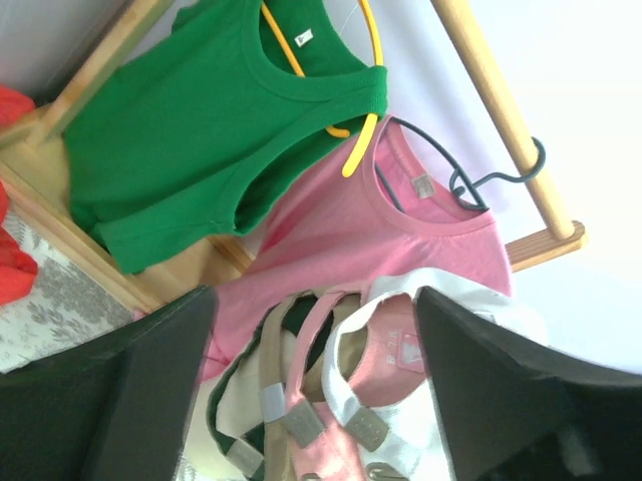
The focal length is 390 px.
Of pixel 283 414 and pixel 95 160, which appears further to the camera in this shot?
pixel 95 160

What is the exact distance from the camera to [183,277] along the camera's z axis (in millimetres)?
687

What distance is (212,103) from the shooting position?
1.384ft

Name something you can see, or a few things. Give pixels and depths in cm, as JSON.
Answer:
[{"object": "pink cap", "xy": [297, 373], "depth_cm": 23.5}, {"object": "tan cap", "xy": [269, 351], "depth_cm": 26.1}, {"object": "white cap", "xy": [467, 289], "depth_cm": 26.4}]

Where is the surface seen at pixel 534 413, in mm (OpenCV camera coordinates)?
(38, 30, 70)

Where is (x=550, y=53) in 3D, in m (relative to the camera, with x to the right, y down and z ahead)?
(0.287, -0.243, 0.486)

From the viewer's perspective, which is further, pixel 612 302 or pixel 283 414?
pixel 612 302

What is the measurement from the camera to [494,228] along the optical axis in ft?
1.494

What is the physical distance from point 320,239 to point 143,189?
257 millimetres

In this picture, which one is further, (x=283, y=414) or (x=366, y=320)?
(x=366, y=320)

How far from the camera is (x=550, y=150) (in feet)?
1.826

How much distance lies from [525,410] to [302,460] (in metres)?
0.176

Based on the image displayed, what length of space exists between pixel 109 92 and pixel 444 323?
0.570 metres

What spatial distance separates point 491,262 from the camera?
1.479 feet

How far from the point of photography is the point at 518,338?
0.308 feet

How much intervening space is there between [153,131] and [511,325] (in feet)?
1.433

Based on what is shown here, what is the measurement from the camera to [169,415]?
10.7 centimetres

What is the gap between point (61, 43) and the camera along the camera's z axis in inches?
19.56
